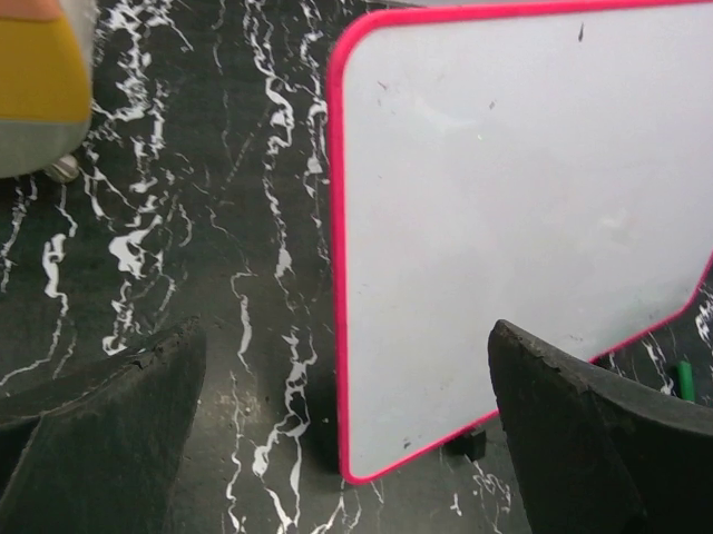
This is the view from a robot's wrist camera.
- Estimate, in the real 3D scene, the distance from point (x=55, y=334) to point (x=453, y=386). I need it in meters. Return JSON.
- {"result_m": 0.289}
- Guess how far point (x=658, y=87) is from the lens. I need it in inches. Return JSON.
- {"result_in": 11.6}
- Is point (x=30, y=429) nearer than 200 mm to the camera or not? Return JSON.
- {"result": true}
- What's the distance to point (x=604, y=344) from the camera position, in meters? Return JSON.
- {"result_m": 0.438}
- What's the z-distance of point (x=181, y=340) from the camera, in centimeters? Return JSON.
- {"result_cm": 12.4}
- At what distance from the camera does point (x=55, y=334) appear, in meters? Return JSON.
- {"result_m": 0.343}
